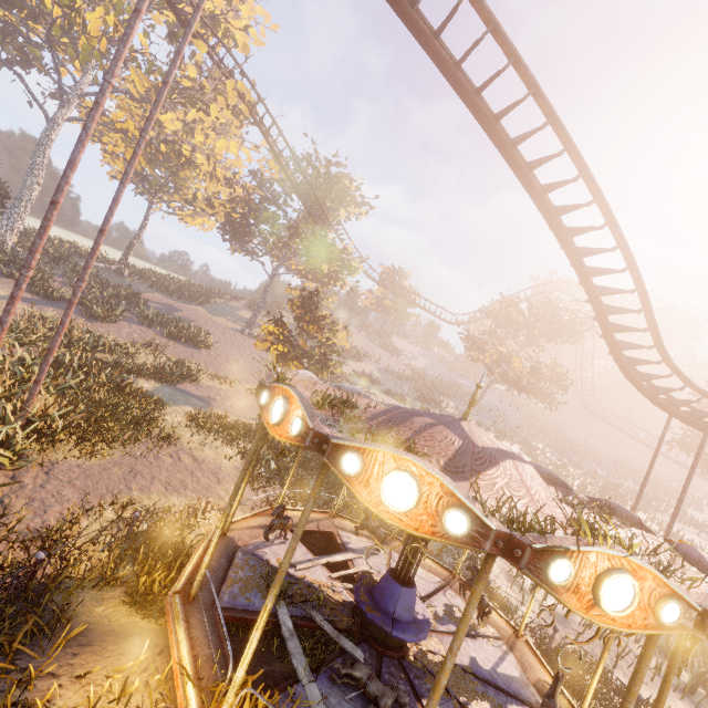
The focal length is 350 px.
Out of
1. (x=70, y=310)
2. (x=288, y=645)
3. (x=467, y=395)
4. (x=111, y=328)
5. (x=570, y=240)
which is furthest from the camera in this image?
(x=467, y=395)

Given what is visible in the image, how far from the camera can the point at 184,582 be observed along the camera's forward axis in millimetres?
5812

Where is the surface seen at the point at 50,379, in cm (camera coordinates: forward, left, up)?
(989, 848, -73)

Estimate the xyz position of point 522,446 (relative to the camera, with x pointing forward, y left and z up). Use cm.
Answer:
(3772, -1798, -984)

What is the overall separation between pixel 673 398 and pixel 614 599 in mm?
15872

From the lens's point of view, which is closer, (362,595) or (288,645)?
(288,645)

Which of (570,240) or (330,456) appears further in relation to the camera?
(570,240)

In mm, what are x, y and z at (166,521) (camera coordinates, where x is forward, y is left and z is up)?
(8758, 4639, -4146)

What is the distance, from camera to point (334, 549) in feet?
33.1

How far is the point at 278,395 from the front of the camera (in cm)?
495

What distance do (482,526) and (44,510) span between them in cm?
878

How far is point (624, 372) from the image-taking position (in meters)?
14.4

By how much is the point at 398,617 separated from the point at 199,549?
396 cm

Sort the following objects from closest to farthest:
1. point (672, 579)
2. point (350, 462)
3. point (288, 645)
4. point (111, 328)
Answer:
point (350, 462) → point (672, 579) → point (288, 645) → point (111, 328)

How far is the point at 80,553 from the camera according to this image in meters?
6.78

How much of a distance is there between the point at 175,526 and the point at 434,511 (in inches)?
316

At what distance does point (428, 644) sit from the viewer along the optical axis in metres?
6.96

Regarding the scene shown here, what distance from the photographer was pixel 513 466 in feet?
18.5

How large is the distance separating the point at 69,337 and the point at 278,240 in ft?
66.9

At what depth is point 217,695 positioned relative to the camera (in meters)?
4.16

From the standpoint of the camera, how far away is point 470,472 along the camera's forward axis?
5.13 m

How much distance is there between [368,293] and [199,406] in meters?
44.2

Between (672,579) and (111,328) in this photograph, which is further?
(111,328)
